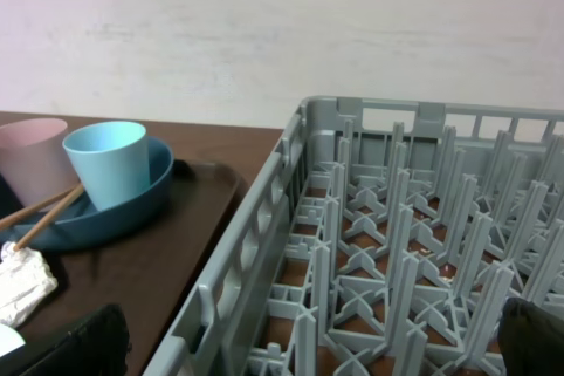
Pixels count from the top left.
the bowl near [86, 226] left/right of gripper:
left
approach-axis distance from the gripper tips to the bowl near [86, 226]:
22.2 cm
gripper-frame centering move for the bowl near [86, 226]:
19.7 cm left and 9.5 cm down
